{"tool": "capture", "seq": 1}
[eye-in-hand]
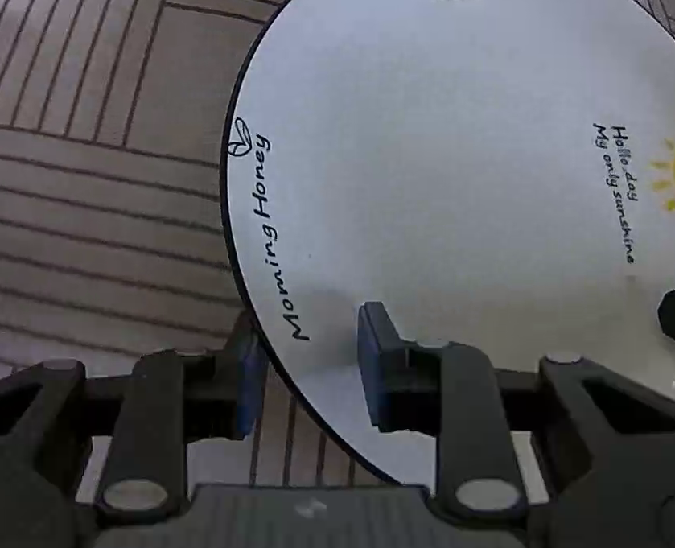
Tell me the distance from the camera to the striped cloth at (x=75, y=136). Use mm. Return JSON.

{"answer_mm": 173}

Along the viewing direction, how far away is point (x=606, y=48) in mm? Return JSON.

{"answer_mm": 193}

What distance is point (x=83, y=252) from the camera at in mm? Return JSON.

{"answer_mm": 166}

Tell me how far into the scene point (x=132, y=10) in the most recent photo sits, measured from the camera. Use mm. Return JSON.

{"answer_mm": 190}

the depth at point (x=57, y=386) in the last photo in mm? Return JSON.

{"answer_mm": 84}

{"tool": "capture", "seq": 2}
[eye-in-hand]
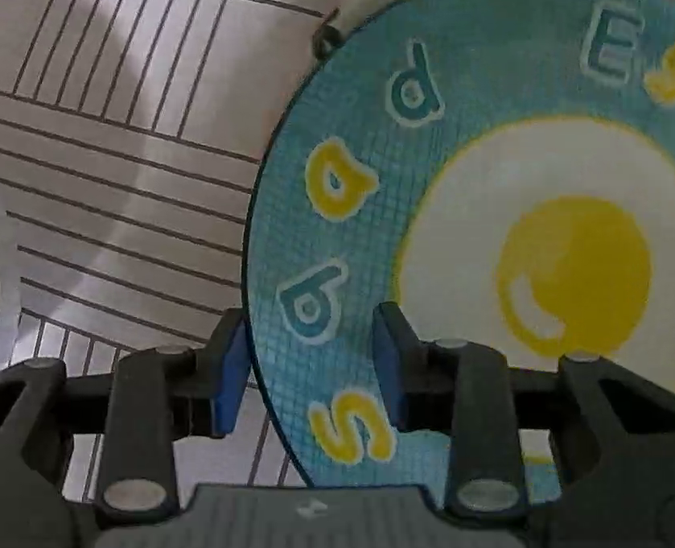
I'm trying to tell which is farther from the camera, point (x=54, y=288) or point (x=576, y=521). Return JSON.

{"answer": "point (x=54, y=288)"}

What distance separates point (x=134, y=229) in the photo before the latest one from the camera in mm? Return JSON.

{"answer_mm": 173}

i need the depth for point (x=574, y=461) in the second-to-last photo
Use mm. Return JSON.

{"answer_mm": 76}

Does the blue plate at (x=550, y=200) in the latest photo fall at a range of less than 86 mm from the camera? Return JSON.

{"answer": false}

